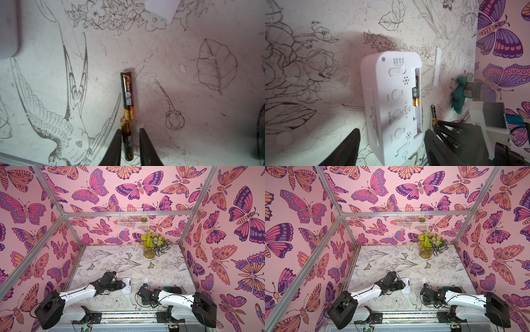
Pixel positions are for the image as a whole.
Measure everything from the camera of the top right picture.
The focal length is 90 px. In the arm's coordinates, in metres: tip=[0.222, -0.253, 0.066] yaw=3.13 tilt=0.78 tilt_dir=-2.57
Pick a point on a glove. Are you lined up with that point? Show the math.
Glove: pixel (458, 93)
Where the gripper would land if lowered vertically: (387, 130)
Gap right in the picture: about 0.338 m
Gap up in the picture: about -0.008 m, ignoring height (the point only appears above the landing spot because of the viewpoint)
Picture right, in the arm's axes = (cos(yaw), sin(yaw)) = (cos(3.13), sin(3.13)) = (-1.000, 0.012)
Picture up, in the arm's axes = (-sin(yaw), cos(yaw)) = (-0.012, -1.000)
Move = gap right * picture right + gap up * picture up = 0.338 * (-1.000, 0.012) + (-0.008) * (-0.012, -1.000) = (-0.338, 0.012) m
Goal = tip + move = (0.222, -0.253) + (-0.338, 0.012) = (-0.116, -0.241) m
Distance to move = sqrt((-0.338)^2 + 0.012^2) = 0.338 m
Lined up (within 0.02 m)? 0.338 >= 0.02, so no
